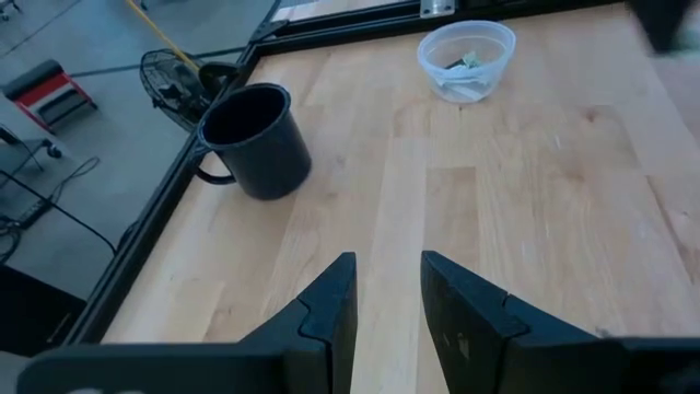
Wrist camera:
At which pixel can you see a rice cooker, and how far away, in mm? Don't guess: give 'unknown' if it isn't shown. unknown
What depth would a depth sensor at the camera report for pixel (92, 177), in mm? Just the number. 2218
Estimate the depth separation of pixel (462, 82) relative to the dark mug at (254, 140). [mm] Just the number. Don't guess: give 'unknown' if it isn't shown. 57
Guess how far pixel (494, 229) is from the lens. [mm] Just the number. 307
